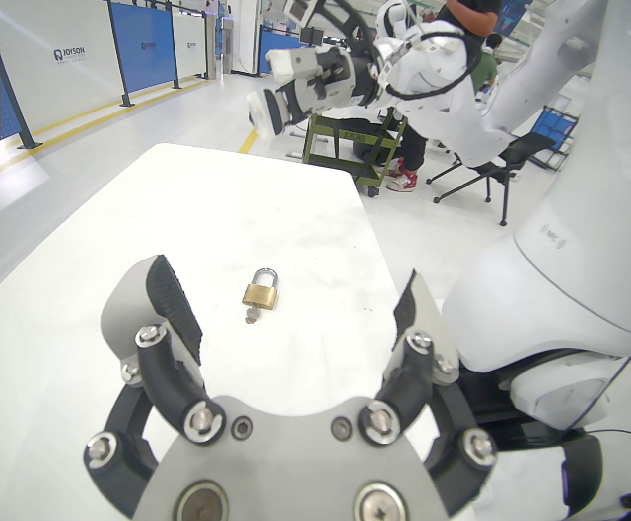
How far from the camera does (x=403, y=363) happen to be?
0.077 metres

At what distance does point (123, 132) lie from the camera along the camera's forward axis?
2283 millimetres

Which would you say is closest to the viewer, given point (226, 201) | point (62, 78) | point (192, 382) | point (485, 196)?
point (192, 382)

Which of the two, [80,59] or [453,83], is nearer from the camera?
[453,83]

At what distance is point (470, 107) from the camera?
300 mm

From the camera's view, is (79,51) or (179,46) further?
(179,46)

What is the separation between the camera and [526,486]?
415 millimetres

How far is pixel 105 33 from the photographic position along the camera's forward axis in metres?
2.177

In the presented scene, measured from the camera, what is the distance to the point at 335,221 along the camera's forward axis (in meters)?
0.533

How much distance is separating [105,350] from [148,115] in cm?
349.0

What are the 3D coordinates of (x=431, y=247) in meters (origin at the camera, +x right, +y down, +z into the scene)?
(0.965, -0.115, 1.694)

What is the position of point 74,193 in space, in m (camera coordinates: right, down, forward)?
(-1.525, -0.480, 1.509)

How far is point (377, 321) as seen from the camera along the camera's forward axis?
0.355 meters

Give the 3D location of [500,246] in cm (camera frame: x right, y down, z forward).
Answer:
(31.1, -2.6, 34.8)

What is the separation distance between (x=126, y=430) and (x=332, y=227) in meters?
0.484

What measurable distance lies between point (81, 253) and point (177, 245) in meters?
0.139

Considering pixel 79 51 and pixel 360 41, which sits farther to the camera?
pixel 79 51

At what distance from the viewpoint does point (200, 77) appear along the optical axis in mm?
4349

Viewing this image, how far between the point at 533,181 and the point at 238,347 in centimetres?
528.5

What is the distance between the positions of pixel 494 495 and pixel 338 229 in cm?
60.2

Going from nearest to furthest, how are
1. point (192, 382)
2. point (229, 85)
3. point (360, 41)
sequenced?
point (192, 382) < point (360, 41) < point (229, 85)

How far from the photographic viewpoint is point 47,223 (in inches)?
50.52

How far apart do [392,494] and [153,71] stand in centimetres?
457.2
